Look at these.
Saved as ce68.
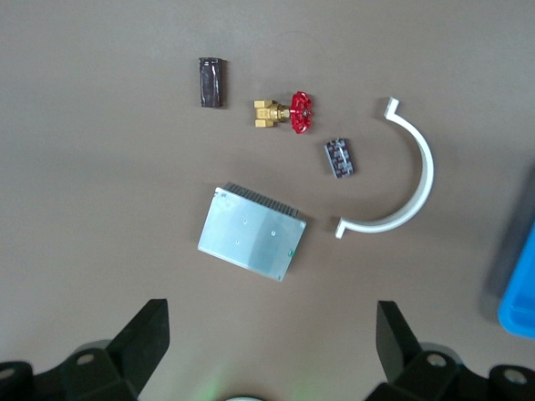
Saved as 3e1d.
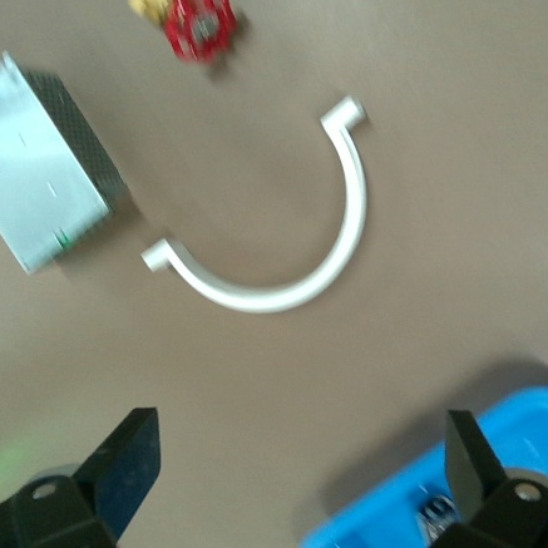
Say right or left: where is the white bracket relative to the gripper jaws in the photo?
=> left
